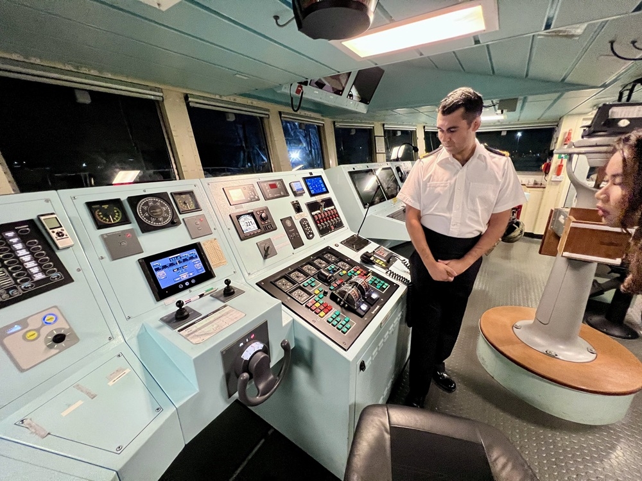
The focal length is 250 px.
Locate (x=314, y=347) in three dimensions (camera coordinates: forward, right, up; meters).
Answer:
(1.02, -0.03, -0.44)

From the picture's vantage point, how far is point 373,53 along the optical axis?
144 centimetres

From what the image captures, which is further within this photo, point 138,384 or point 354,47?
point 354,47

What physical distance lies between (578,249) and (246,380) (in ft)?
5.81

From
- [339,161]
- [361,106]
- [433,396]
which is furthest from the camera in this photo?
[339,161]

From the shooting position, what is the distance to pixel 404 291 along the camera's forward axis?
1.41 m

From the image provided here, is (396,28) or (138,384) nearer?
(138,384)

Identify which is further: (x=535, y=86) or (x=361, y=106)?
(x=361, y=106)

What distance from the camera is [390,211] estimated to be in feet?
8.29

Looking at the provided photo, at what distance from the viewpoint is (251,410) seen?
63.6 inches

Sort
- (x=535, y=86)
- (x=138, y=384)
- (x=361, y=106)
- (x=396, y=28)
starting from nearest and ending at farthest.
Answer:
(x=138, y=384), (x=396, y=28), (x=535, y=86), (x=361, y=106)

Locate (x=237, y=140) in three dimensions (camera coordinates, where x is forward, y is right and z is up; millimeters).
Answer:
(2680, -907, 1081)

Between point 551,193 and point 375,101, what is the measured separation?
4.28 metres

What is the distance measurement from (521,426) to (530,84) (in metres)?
2.76

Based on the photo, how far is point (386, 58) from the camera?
4.94 ft

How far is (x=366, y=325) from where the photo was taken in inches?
43.9

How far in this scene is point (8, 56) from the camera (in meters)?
1.32

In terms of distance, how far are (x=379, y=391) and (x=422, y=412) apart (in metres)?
0.50

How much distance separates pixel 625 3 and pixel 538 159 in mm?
5805

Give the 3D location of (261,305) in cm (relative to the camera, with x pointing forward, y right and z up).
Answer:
(91, -22, -24)

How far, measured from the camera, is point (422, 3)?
1004 mm

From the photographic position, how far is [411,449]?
81 cm

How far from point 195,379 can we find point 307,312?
48cm
